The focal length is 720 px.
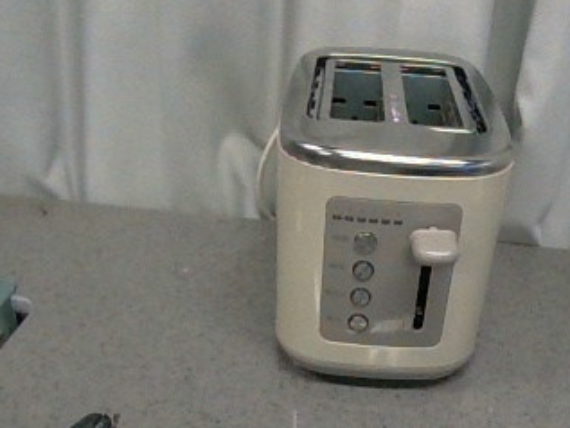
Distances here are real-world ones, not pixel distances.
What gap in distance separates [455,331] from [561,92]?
269 mm

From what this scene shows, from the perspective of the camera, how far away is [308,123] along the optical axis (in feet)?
1.53

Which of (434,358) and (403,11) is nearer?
(434,358)

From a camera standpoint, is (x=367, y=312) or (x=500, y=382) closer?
(x=367, y=312)

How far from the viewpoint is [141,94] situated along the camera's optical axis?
0.73 m

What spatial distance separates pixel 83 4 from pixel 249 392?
401 millimetres

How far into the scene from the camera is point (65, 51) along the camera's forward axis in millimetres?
730

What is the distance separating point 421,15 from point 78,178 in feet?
1.29

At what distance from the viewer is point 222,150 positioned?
745mm

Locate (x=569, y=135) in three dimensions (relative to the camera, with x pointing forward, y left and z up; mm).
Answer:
(655, -261, 72)

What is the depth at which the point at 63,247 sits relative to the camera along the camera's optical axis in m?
0.70

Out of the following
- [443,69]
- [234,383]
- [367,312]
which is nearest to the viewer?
[367,312]

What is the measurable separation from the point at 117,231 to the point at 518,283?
39.6cm

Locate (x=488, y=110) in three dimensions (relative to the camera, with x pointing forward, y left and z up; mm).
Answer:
(506, -143, 72)

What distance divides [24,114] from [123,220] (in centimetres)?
14.3

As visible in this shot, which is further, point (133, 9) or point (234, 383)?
point (133, 9)

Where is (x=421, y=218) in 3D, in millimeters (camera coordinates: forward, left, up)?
(441, -84, -3)

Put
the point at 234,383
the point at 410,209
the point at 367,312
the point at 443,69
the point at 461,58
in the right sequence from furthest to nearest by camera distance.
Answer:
the point at 461,58, the point at 443,69, the point at 234,383, the point at 367,312, the point at 410,209

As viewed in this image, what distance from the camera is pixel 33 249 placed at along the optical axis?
70.4 cm

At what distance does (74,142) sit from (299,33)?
0.27m

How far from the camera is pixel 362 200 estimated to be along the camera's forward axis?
17.34 inches

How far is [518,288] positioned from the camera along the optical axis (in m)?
0.65

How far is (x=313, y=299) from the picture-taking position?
18.90 inches
